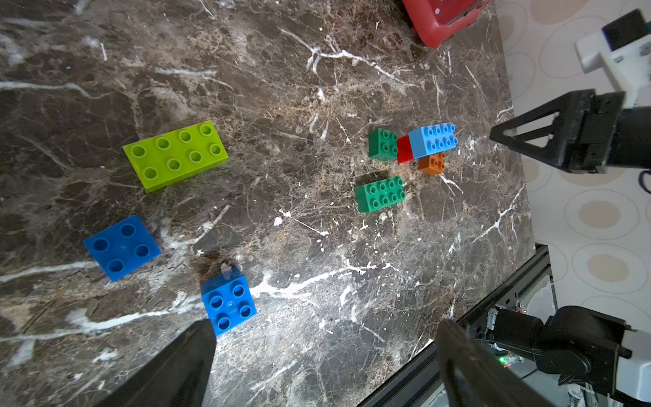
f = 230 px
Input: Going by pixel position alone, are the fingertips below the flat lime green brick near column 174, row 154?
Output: yes
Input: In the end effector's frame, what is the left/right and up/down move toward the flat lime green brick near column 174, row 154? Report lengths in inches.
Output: 4.5 to the left, then 1.6 up
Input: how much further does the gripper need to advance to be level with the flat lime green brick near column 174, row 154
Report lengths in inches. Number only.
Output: 4.3
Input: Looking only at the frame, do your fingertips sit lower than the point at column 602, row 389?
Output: no
